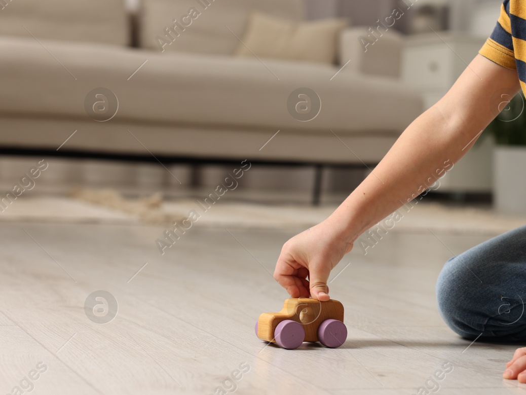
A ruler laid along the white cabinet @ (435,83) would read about 2 ft.
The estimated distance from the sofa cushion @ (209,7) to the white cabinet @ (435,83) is 3 ft.
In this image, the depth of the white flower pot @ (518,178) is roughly 15 ft.
